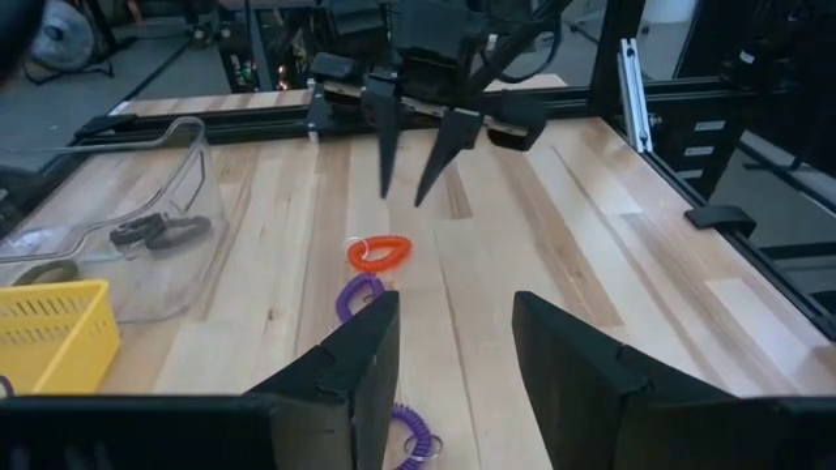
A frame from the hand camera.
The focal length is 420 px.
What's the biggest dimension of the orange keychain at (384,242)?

End to end, the orange keychain at (384,242) spans about 5.8 centimeters.

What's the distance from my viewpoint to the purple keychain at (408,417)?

Looking through the camera, the purple keychain at (408,417) is about 27.8 centimeters away.

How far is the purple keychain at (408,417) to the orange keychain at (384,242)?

The real-world distance between the purple keychain at (408,417) and the orange keychain at (384,242) is approximately 17.7 centimeters.

